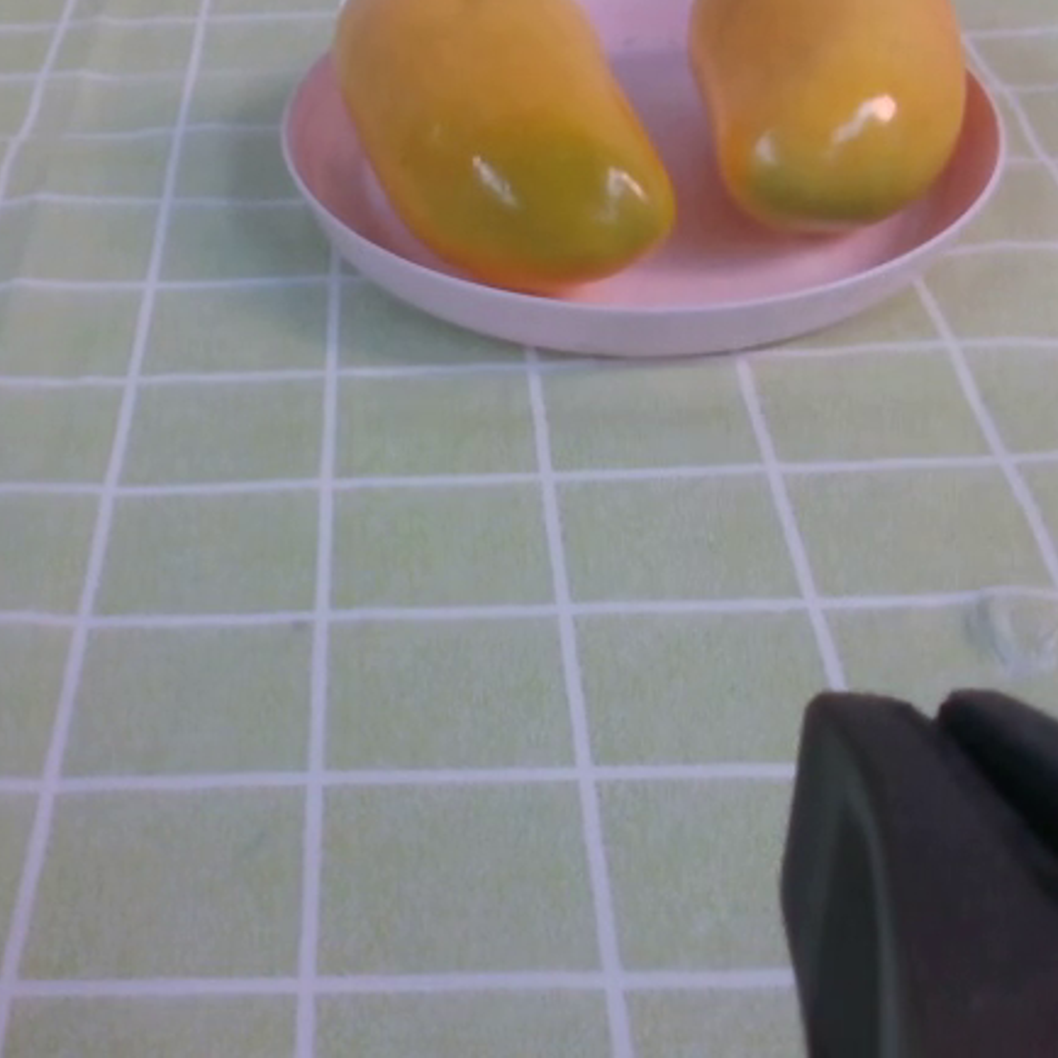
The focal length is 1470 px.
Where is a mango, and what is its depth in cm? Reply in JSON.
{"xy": [498, 130], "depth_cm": 33.7}
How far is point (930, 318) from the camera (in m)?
0.353
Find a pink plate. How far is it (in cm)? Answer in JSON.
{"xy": [732, 284], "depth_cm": 36.8}
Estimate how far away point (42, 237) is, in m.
0.409
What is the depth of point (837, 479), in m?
0.314
